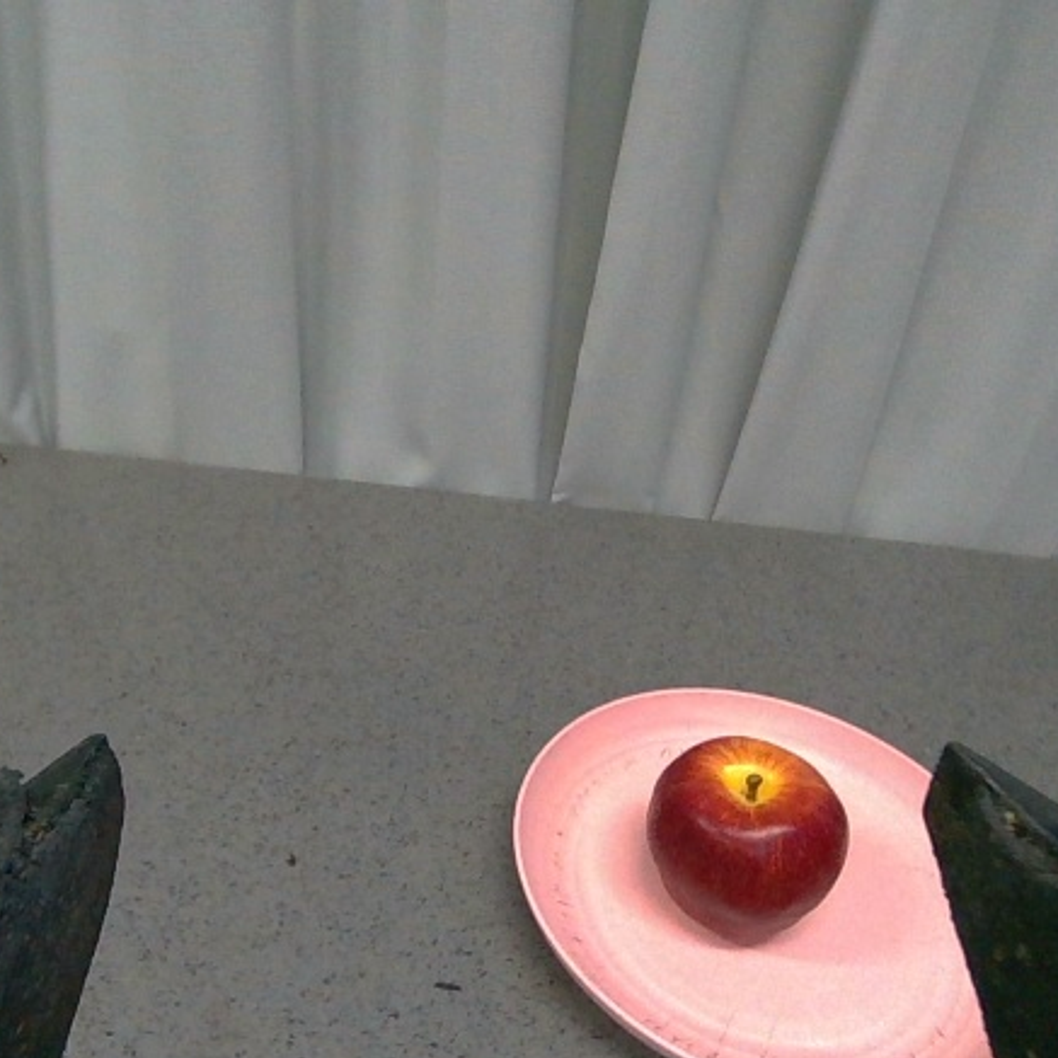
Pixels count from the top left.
Operator: Is the apple too wide to fit in the gripper, which opens to 3 centimeters? Format: JSON
Robot: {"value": true}
Operator: Would the apple need to be nudged right or left to be horizontally centred in the image? Format: JSON
Robot: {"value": "left"}
Operator: How must the apple at column 749, row 834 translate in the camera frame (left/right, up/down, forward/back) to arrive where the plate at column 599, row 882 is? Report lengths in centimetres. A rough figure will do. Positive means right and up and forward. Format: JSON
Robot: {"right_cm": -5, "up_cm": -4, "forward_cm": 6}
